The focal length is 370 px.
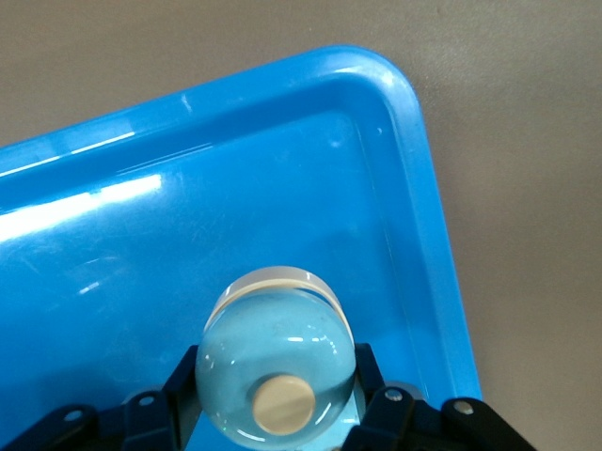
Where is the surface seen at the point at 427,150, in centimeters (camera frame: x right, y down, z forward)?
(5.6, -3.4, 16.3)

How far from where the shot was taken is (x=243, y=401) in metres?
0.115

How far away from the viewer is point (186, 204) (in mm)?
195

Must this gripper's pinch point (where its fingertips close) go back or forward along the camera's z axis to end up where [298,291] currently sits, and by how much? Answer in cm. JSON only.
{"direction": "back", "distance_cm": 3.2}

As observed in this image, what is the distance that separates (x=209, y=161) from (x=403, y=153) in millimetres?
98

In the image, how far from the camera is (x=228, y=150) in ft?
0.623

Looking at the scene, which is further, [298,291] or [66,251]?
[66,251]

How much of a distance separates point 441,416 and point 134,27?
0.214 m

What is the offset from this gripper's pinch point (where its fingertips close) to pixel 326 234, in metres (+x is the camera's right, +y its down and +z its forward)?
(0.024, -0.056, 0.034)

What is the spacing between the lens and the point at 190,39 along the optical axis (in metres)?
0.183

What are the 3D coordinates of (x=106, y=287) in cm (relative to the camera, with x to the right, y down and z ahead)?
(-11.1, 3.5, 20.4)

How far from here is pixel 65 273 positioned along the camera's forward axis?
0.661ft

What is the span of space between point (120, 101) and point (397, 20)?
0.484 feet

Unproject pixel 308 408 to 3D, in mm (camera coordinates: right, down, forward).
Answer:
(2, 56, 112)

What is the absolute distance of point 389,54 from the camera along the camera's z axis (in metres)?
0.184

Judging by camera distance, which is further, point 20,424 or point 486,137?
point 20,424

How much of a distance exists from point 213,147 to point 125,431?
0.133m

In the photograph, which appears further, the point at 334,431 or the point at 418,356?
the point at 418,356

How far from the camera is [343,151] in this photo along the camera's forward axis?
190 millimetres

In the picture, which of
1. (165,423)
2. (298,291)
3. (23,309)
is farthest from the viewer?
(23,309)

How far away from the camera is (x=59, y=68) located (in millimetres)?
185

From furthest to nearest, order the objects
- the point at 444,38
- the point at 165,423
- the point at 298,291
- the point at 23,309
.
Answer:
the point at 23,309
the point at 444,38
the point at 298,291
the point at 165,423

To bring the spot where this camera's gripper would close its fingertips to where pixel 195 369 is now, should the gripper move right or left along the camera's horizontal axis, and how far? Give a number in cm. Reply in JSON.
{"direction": "left", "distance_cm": 2.9}

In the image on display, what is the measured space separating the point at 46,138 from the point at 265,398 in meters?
0.142

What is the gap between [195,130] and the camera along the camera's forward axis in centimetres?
16.7

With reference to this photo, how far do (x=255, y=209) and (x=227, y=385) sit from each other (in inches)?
3.94

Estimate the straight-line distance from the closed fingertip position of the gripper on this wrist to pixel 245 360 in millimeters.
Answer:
52
